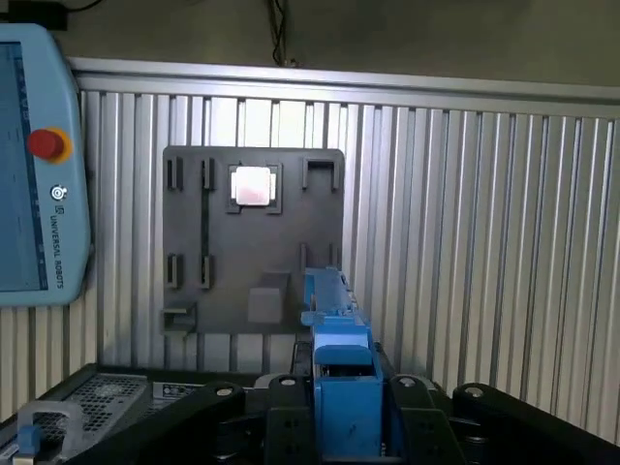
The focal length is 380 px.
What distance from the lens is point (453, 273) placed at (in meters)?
0.46

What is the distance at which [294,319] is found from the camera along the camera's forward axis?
0.45 meters

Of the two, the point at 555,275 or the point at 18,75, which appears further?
the point at 555,275

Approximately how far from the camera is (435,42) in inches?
49.01

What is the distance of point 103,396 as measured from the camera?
15.40 inches

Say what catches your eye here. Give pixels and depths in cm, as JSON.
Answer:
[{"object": "grey fixture plate", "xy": [208, 282], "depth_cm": 42.1}, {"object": "teach pendant", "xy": [35, 164], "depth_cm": 39.7}]

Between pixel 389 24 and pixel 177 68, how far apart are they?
3.399 ft

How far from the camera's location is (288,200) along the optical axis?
0.44 m

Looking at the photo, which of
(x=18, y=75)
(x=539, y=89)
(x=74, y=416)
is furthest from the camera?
(x=539, y=89)

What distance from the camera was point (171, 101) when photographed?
1.430 ft

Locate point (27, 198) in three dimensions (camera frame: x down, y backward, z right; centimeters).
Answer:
(-4.2, -40.4, -30.2)

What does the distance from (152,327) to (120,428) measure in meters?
0.12

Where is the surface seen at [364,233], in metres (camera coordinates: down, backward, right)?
(-0.003, -0.448, 0.065)

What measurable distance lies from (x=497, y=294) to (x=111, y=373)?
46.6cm

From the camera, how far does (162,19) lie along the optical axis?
48.21 inches

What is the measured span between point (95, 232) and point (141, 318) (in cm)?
11.4

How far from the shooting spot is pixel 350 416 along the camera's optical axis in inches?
4.26
